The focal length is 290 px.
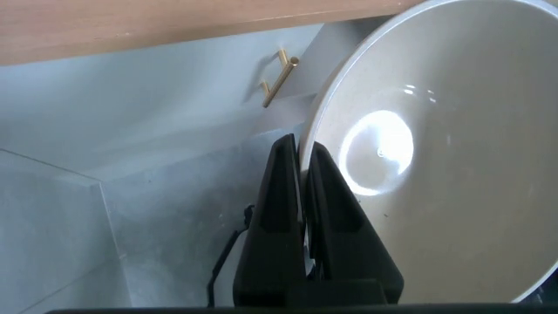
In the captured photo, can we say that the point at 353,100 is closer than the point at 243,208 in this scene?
Yes

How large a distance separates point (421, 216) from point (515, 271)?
0.163 ft

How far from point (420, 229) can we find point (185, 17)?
0.22m

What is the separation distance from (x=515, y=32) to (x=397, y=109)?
0.06 m

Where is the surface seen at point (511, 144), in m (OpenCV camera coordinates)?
(0.129, -0.009, 0.155)

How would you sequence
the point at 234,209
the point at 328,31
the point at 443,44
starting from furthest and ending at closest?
1. the point at 234,209
2. the point at 328,31
3. the point at 443,44

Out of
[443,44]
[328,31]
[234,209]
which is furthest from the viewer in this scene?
[234,209]

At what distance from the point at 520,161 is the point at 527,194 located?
0.69 inches

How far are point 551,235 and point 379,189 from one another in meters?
0.08

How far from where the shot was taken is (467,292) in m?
0.15

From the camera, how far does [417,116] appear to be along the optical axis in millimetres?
168

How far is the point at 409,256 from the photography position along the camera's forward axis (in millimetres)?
165

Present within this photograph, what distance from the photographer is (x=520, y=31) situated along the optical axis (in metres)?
0.12

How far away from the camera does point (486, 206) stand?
0.16 meters

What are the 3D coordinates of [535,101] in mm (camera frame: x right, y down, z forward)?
(128, -29, 139)

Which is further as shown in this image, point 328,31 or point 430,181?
point 328,31

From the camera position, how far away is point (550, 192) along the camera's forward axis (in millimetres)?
144

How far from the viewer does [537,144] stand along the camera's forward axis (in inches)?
5.76

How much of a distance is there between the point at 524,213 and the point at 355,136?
0.10 metres

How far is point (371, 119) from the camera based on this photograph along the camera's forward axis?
0.538ft

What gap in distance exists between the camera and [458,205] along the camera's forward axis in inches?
6.60

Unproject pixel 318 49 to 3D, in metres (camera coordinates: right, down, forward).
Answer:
(0.061, -0.165, 0.422)

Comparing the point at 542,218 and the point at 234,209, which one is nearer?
the point at 542,218
